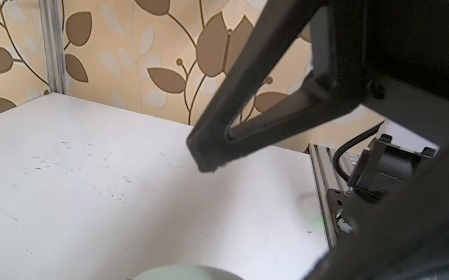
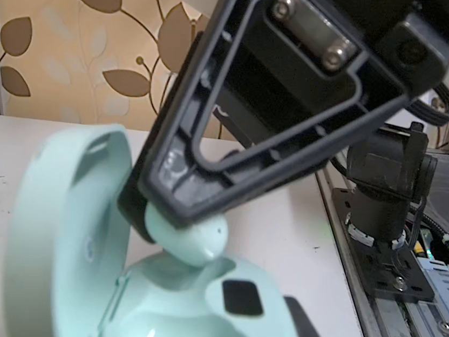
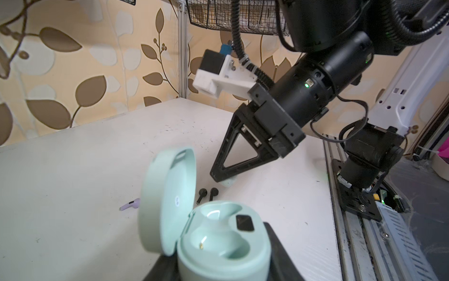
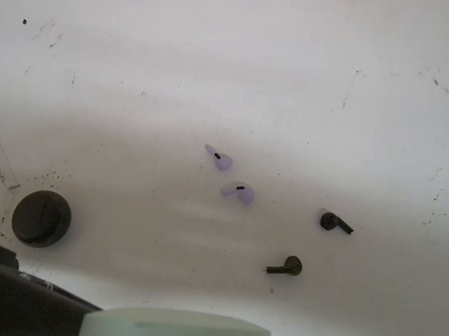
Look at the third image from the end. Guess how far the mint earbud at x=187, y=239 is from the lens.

0.088 meters

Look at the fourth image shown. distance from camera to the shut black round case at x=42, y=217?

0.239 meters

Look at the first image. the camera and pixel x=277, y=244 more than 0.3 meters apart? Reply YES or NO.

YES

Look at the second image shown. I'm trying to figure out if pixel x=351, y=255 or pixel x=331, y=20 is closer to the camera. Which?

pixel x=331, y=20

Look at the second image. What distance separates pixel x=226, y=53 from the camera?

0.100 meters

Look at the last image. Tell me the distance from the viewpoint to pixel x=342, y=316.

0.252 meters

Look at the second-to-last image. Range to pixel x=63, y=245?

0.219 meters

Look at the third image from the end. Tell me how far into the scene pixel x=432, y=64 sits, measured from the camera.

0.106 meters

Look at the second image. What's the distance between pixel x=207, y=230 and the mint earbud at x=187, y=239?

0.005 meters

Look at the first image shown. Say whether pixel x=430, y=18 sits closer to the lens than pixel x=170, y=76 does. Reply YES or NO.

YES

